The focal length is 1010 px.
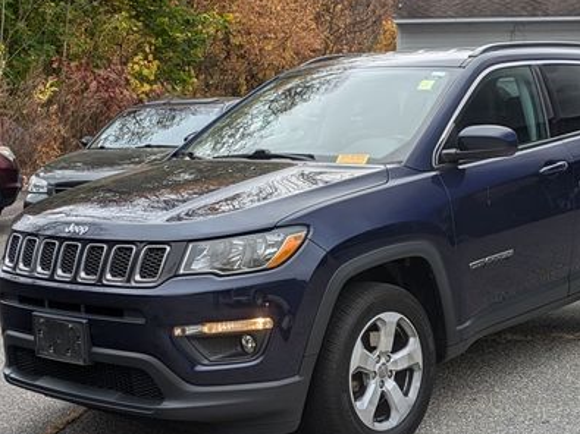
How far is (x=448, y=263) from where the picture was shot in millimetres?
4759

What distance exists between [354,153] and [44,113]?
42.0ft

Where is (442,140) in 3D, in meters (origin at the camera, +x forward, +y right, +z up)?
(4.95, 0.75, 0.38)

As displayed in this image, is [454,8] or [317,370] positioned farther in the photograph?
[454,8]

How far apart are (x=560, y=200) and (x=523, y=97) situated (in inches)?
24.2

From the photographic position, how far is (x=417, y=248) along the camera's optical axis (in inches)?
180

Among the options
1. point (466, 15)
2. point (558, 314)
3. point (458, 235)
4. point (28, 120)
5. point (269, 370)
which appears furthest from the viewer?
point (466, 15)

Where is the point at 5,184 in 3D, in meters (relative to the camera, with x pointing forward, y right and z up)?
(11.72, -3.27, 0.38)

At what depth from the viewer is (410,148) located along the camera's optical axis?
4.87m

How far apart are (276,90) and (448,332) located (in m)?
1.95

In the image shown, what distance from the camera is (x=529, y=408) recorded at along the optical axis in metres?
5.08

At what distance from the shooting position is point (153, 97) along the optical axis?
20.7 metres

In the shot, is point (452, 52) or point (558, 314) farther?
point (558, 314)

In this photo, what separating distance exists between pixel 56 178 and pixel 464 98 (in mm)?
5928

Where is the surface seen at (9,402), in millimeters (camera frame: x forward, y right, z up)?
(5410, -1490, -988)

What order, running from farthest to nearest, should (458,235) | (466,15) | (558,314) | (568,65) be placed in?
1. (466,15)
2. (558,314)
3. (568,65)
4. (458,235)

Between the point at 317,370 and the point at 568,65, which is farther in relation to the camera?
the point at 568,65

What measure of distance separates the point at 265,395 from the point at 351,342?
46 cm

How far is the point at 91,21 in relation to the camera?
19.5 m

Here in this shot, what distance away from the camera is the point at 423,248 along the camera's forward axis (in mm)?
4601

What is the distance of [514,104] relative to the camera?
552 centimetres

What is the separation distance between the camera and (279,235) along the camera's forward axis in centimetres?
412

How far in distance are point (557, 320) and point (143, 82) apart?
47.5ft
